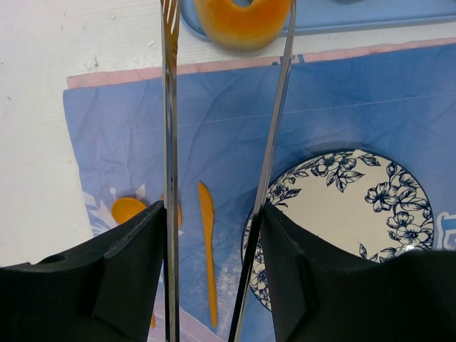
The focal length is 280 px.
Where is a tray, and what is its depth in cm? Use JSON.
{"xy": [317, 16], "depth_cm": 26.8}
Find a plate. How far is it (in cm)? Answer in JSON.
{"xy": [358, 199], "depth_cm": 31.1}
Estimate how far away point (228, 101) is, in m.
0.284
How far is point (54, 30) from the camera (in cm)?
26.4
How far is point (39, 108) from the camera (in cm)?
28.1
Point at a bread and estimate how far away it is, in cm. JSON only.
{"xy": [236, 28], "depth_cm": 22.9}
